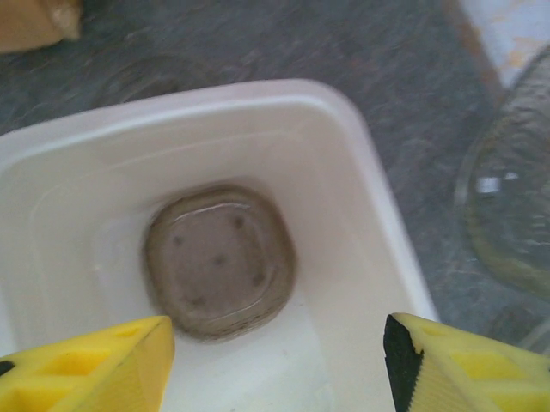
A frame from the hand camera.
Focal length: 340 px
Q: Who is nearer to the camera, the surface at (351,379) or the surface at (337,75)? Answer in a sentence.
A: The surface at (351,379) is the nearer one.
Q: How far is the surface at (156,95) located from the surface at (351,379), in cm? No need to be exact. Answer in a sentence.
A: They're about 35 centimeters apart.
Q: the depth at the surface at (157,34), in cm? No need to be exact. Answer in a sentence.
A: It's about 38 centimeters away.
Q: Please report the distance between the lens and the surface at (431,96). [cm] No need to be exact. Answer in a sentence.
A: The depth is 49 centimeters.
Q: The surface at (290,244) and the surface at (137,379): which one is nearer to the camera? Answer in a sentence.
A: The surface at (137,379) sits closer.
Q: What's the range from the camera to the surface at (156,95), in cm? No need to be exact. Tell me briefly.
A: Roughly 37 centimeters.
